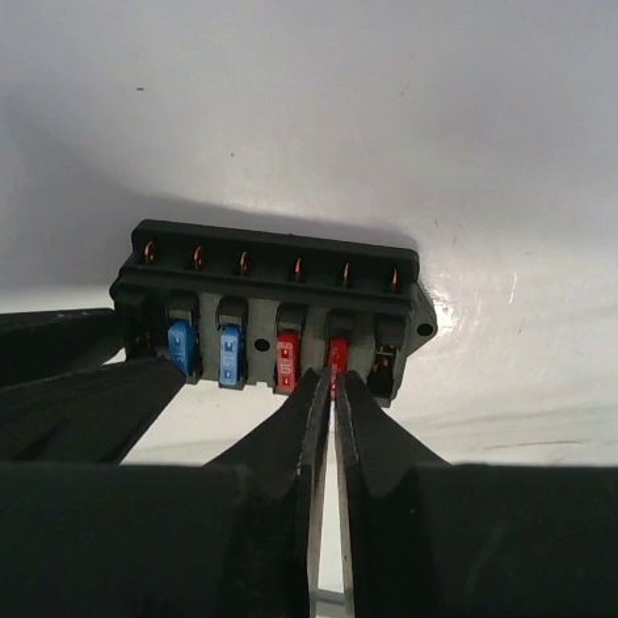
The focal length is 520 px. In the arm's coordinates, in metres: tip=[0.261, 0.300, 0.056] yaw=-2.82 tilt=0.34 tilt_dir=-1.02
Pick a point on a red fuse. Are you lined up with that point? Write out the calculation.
Red fuse: pixel (289, 340)
Where the gripper would land: (324, 364)
Gap right in the picture ≈ -0.010 m
Gap up in the picture ≈ 0.008 m
Picture right, in the arm's axes = (cos(yaw), sin(yaw)) = (cos(-2.82), sin(-2.82)) = (-0.949, -0.316)
Picture up, in the arm's axes = (-sin(yaw), cos(yaw)) = (0.316, -0.949)
Move = gap right × picture right + gap up × picture up = -0.010 × (-0.949, -0.316) + 0.008 × (0.316, -0.949) = (0.012, -0.004) m
Target = tip + move = (0.261, 0.300) + (0.012, -0.004) = (0.273, 0.296) m
Distance to move = √(0.012² + (-0.004)²) = 0.013 m
Lined up (within 0.02 m)? 0.013 < 0.02, so yes
